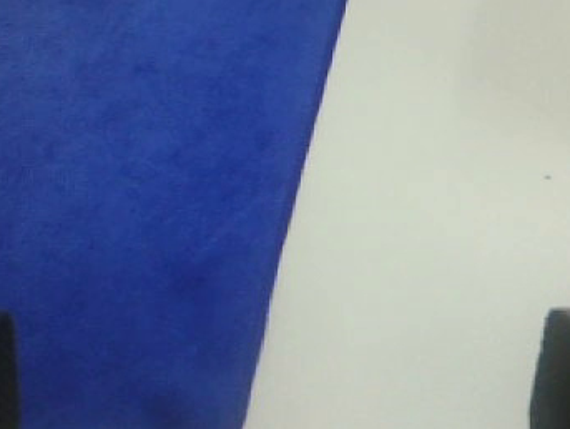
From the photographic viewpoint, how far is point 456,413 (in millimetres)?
378

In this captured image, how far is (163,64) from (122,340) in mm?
183

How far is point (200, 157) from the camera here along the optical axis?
1.503 ft

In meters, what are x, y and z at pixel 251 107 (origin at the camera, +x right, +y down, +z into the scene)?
(-0.019, -0.062, 0.480)

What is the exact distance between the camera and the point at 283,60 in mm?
503

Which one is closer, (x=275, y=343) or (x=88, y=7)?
(x=275, y=343)

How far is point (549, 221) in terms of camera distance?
43.8 centimetres

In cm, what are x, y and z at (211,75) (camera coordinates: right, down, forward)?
(-4.4, -8.3, 49.4)

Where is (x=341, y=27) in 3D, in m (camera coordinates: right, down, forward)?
(0.036, -0.119, 0.523)

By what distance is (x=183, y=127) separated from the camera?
1.544 feet

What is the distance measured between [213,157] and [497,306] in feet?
0.55

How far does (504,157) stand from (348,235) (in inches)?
4.09

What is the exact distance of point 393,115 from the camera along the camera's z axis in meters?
0.48

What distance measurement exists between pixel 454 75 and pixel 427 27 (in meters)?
0.04

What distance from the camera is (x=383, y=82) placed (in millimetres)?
496

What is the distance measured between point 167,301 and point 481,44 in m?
0.26

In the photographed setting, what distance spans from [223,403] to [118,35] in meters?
0.25

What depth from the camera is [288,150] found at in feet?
1.51

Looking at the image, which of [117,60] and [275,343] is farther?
[117,60]

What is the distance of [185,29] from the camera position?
0.52 m
